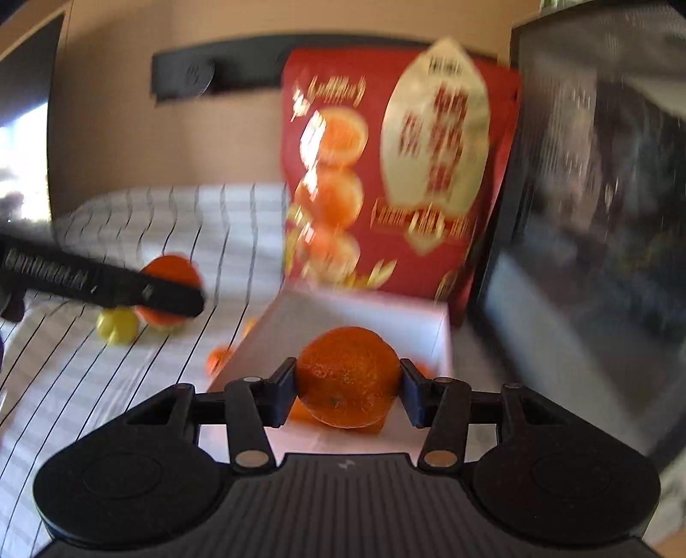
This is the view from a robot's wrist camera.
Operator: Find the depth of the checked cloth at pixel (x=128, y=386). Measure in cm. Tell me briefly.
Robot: It's 30.0 cm away.
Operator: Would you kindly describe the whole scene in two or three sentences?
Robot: A black gripper in the foreground holds a round orange fruit near an open, pale box with more orange items inside. A tall red packet with pictures of round snacks stands behind the box, and a white cloth with dark grid lines covers the table. On the left, a dark arm-like object reaches in near a reddish-orange fruit and a yellow-green one.
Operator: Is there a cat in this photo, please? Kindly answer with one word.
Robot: No
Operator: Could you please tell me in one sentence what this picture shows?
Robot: A black gripper holds a round orange fruit in front of an open, pale box on a table with a checked cloth and a tall red snack bag.
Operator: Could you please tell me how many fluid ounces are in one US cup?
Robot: Eight fluid ounces
